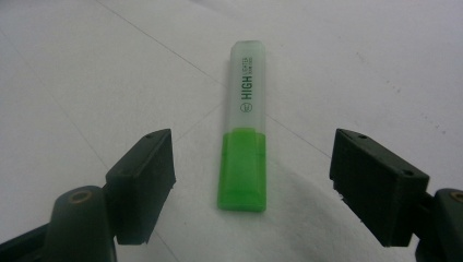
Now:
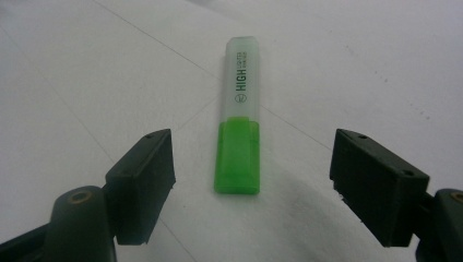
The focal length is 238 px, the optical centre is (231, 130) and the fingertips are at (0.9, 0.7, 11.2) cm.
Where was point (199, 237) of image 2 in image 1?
[200, 257]
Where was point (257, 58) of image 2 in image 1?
[263, 64]
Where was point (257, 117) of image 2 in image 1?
[263, 128]
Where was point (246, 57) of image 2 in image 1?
[252, 63]
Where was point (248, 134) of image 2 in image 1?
[254, 146]
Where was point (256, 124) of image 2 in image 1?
[262, 136]
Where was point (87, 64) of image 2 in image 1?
[85, 66]
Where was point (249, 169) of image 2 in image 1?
[255, 186]
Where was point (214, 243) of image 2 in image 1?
out of view
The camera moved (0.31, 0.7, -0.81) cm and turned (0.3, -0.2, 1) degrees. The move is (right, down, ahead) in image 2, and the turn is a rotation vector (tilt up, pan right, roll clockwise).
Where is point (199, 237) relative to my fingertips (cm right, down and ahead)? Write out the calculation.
In image 1: (200, 257)
Lens distortion: small
With the camera's turn undone = (200, 257) rotated by (-0.3, 0.2, -1) degrees = (203, 259)
Parallax in y = 259 - 237 = 22 px
Pixels from centre = 259 - 130 = 129 px
Depth = (focal length × move down - pixels from centre × move ahead) / parallax = (238 × 0.7 - 129 × (-0.81)) / 22 = (166.6 - (-104.49)) / 22 = 271.09 / 22 = 12.3 cm
Right of the camera = (x - centre x) × depth / focal length = (199 - 231) × 12.3 / 238 = -1.7 cm
Down from the camera = (y - centre y) × depth / focal length = (237 - 130) × 12.3 / 238 = 5.5 cm
Offset = (right, down, depth) - fingertips = (-1.7, 5.5, 12.3) - (0.9, 0.7, 11.2) = (-2.6, 4.8, 1.1) cm
Is that point where the fingertips would close? no
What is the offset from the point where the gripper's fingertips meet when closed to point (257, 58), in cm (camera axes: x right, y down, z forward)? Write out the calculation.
In image 1: (263, 64)
Lens distortion: small
With the camera's turn undone = (263, 64) rotated by (-0.3, 0.2, -1) degrees = (263, 65)
Parallax in y = 65 - 58 = 7 px, too small to triangulate
Depth ≈ 17.1 cm
Right of the camera = (x - centre x) × depth / focal length = (257 - 231) × 17.1 / 238 = 1.9 cm
Down from the camera = (y - centre y) × depth / focal length = (58 - 130) × 17.1 / 238 = -5.2 cm
Offset = (right, down, depth) - fingertips = (1.9, -5.2, 17.1) - (0.9, 0.7, 11.2) = (1.0, -5.9, 5.9) cm
Is that point where the fingertips would close? no
